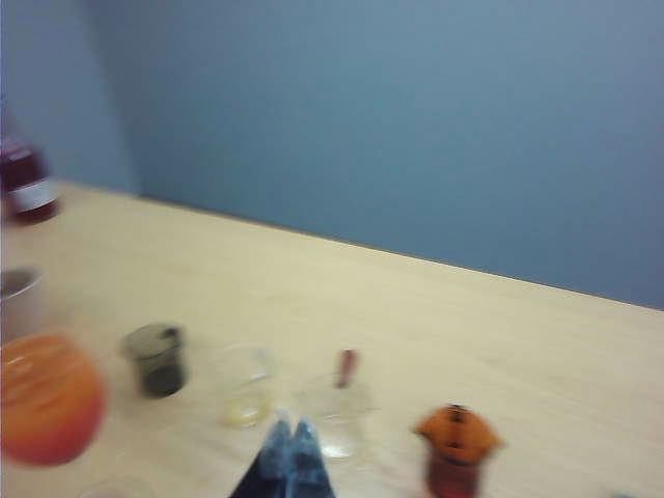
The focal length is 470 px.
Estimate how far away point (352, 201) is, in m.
1.861
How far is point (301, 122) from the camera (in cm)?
177.8
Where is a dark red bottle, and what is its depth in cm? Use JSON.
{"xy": [28, 194], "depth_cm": 88.5}
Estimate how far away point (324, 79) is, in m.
1.643
